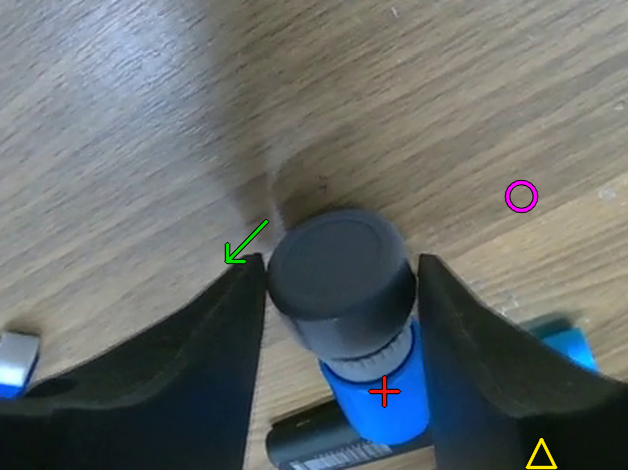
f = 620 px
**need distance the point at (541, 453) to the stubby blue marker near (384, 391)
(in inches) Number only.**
4.3

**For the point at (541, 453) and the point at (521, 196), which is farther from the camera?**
point at (521, 196)

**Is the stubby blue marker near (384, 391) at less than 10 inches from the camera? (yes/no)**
yes

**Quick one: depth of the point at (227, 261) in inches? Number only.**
6.5

